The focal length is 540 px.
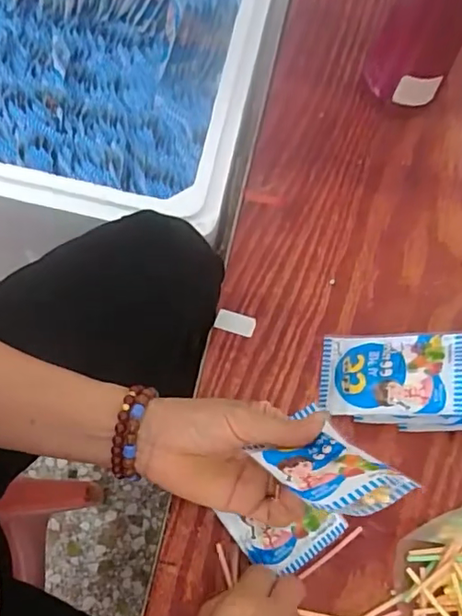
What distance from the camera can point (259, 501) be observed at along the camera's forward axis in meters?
0.35

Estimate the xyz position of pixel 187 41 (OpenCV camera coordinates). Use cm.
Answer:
(-5.1, -27.3, 65.5)

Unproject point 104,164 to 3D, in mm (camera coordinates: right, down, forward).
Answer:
(-141, -146, 629)

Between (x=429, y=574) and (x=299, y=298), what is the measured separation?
0.24 metres

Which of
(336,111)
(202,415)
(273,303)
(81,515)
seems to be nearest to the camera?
(202,415)

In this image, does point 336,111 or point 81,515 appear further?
point 81,515

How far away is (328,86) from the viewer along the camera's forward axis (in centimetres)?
57.2

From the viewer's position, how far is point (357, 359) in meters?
0.44

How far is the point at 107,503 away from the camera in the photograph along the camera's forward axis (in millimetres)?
961

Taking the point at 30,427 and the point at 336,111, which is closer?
the point at 30,427

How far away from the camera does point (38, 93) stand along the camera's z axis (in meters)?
0.66

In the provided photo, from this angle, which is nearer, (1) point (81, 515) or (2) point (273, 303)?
(2) point (273, 303)

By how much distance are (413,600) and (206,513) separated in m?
0.17

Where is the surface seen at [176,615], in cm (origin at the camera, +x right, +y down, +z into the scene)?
(-4.0, 22.7, 36.0)

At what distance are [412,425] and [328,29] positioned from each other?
1.292 ft

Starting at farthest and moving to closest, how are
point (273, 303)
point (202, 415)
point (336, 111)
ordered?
point (336, 111) → point (273, 303) → point (202, 415)

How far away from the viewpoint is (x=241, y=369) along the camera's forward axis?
1.464 feet

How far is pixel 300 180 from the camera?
0.52 metres

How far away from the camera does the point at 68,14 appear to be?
726 millimetres

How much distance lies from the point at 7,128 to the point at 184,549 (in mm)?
502

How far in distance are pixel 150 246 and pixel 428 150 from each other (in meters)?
0.28

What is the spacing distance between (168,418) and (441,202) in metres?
0.33

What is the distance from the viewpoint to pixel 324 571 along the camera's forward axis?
382 millimetres
